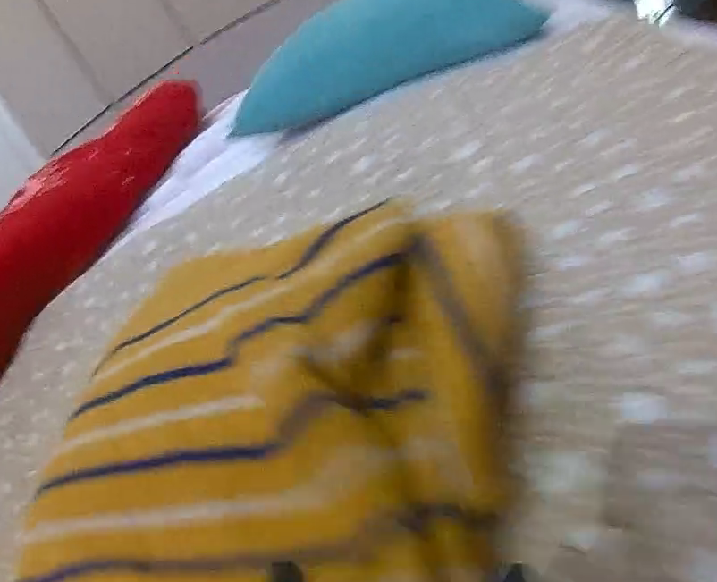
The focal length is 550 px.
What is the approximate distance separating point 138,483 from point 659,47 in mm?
499

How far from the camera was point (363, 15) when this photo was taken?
67.6 centimetres

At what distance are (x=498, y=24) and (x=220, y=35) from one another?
65.44 inches

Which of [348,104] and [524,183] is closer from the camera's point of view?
[524,183]

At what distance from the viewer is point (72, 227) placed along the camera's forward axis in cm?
78.6

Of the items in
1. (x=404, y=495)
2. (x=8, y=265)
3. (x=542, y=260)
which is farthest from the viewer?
(x=8, y=265)

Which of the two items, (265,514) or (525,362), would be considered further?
(525,362)

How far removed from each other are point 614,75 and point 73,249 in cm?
75.5

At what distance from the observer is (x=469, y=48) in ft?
2.081

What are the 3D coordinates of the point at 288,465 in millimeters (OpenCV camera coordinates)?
(-22, 52, 160)

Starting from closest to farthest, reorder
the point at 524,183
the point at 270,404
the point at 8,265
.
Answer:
1. the point at 270,404
2. the point at 524,183
3. the point at 8,265

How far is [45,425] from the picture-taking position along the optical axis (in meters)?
0.420

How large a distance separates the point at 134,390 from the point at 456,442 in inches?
5.41

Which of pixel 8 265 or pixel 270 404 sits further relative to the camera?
pixel 8 265

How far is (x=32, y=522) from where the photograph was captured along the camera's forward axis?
0.184 metres

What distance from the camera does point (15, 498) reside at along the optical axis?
1.161 feet

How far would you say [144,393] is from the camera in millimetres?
211

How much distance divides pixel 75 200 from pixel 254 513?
0.821 meters

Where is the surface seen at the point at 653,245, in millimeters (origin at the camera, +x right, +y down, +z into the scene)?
(131, -27, 225)

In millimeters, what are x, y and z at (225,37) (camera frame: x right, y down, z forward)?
(-518, -1023, 1957)

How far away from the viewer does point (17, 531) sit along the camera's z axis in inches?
12.50

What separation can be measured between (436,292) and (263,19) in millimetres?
2057

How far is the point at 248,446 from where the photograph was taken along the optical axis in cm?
17.1
